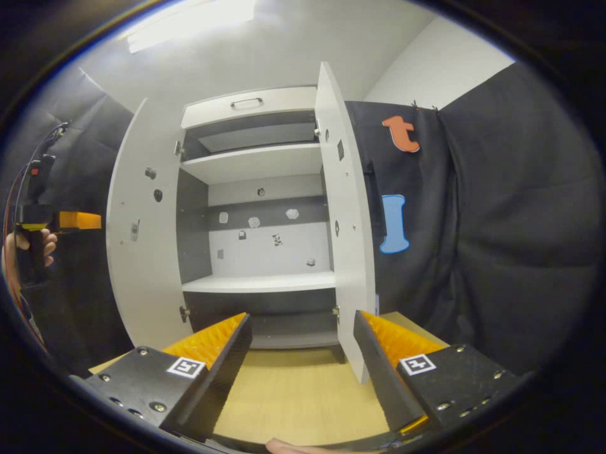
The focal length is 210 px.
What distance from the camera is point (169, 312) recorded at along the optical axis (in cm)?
44.1

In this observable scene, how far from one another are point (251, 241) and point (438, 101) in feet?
5.383

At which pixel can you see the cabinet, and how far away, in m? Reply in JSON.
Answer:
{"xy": [256, 221], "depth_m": 0.822}

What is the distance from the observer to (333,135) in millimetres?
411

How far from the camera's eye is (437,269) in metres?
0.936

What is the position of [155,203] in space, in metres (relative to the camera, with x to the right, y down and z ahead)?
(-0.406, -0.075, 0.447)

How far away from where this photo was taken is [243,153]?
1.820ft

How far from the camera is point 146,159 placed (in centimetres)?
38.7

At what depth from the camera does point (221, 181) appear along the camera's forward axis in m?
0.794

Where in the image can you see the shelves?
(259, 282)

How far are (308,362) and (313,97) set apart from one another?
42.55 inches

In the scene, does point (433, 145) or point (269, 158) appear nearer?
point (269, 158)

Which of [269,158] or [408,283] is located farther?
[408,283]

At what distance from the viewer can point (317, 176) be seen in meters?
0.859

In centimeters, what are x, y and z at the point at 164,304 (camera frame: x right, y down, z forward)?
(-38.6, 24.3, 42.6)

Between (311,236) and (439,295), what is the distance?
35.00 inches

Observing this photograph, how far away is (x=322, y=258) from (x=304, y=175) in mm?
416

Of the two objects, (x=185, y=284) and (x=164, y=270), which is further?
(x=185, y=284)

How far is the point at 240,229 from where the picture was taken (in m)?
0.813
